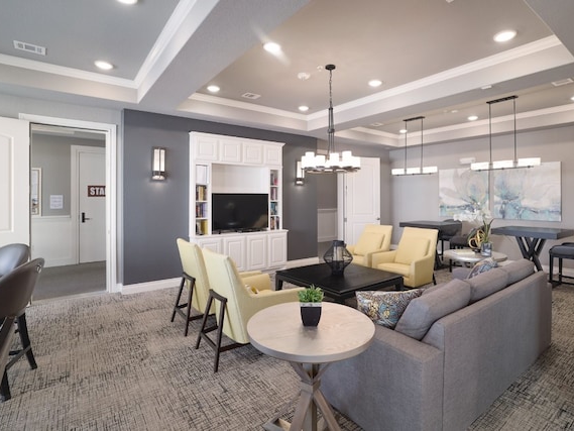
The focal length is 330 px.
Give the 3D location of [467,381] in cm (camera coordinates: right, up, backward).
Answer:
(106, -97, -194)

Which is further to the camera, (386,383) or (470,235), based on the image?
(470,235)

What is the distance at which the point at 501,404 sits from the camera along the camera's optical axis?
7.30ft

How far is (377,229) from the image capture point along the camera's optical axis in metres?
5.66

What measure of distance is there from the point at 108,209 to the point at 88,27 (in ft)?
8.56

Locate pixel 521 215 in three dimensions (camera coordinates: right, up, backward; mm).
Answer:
(4568, 1, -6406)

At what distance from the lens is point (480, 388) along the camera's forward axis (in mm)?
2065

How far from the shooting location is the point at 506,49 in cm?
347

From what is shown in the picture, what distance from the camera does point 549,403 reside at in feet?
7.31

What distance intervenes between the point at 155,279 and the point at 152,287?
0.13m

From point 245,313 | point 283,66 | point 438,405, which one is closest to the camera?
point 438,405

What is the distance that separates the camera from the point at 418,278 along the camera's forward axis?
433 centimetres

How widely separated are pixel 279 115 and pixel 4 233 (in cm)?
426

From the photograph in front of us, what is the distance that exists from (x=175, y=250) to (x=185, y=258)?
1827 millimetres

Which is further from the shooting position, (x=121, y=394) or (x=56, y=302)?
(x=56, y=302)

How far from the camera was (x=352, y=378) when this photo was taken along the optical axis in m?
2.03

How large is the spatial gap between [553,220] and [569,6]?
5092 mm

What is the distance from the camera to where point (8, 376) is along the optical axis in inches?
104

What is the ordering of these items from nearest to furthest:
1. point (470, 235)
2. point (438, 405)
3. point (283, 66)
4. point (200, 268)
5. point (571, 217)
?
1. point (438, 405)
2. point (200, 268)
3. point (283, 66)
4. point (470, 235)
5. point (571, 217)

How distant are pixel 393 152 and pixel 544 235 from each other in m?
4.38

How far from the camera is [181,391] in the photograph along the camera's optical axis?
8.04ft

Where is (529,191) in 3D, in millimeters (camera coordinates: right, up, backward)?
(4643, 465, -6291)
